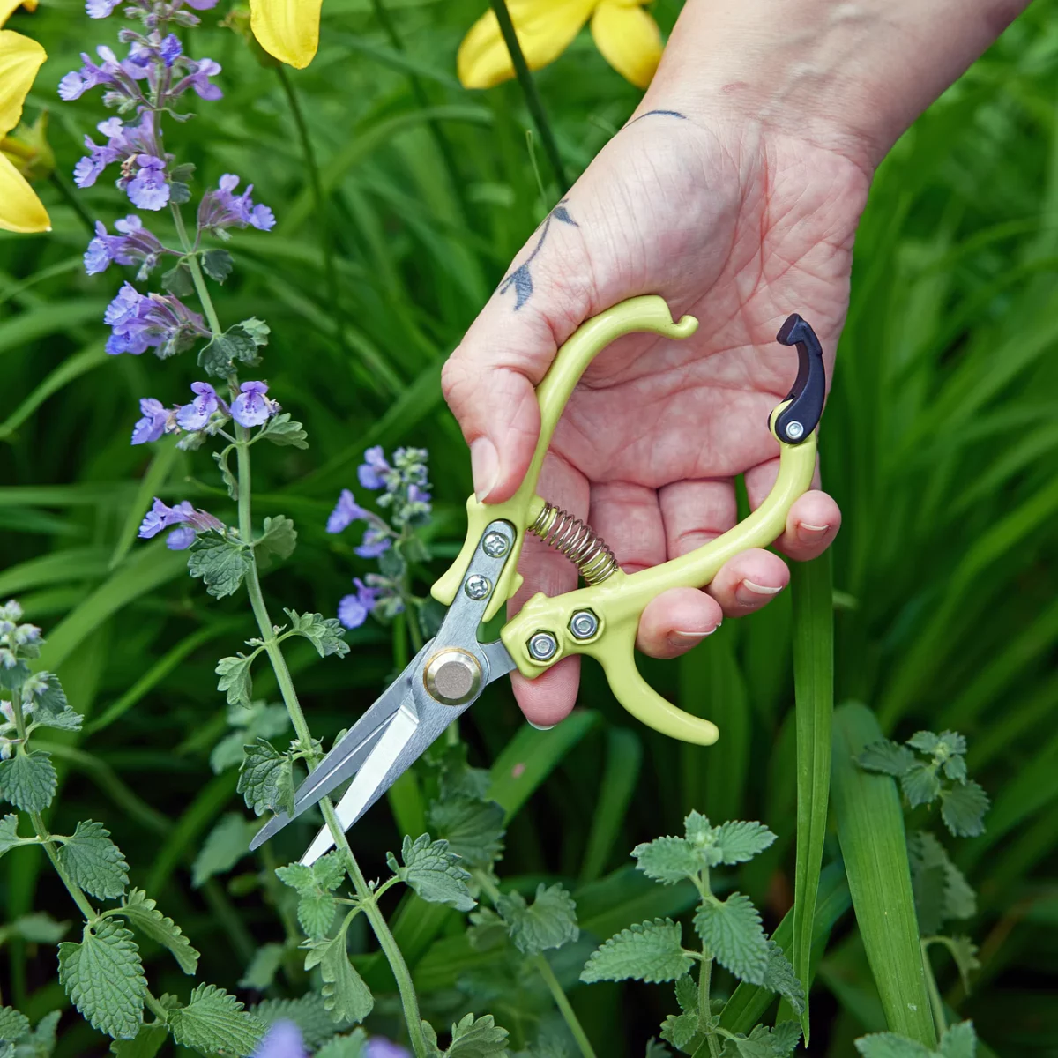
Operator: How long is it, the pruning snips, in cm?
Robot: around 18.3 centimetres
Operator: open gripper how much for the metal spring at pixel [576, 543], in cm?
Robot: It's about 0.9 centimetres across.
Operator: How big is the black plastic lever along its longest side, in cm?
Robot: Probably 3.0 centimetres.
Operator: Check whether the width of the pruning snips is under 16 centimetres.
Robot: yep
Operator: I want to know how far the pruning snips is from the camera. Give it in cm.
Robot: It's roughly 39.8 centimetres from the lens.
